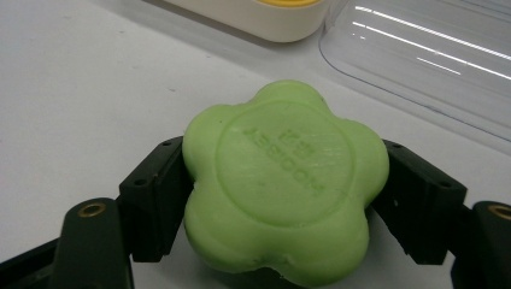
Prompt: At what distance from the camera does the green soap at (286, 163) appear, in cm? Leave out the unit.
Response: 6.4

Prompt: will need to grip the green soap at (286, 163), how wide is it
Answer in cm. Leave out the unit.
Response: 5.0

